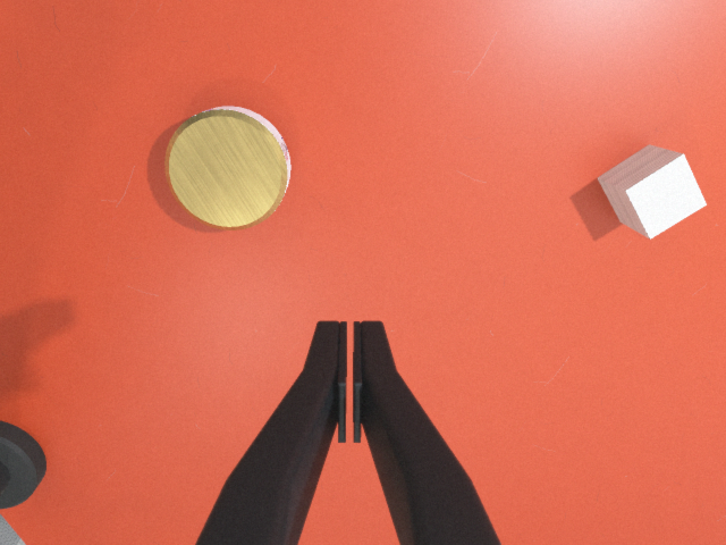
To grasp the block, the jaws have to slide right.
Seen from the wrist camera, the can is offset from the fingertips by 3.3 inches left.
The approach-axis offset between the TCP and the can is 9.3 inches.
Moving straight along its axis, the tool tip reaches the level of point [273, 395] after 10.6 inches.
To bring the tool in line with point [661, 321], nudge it right.
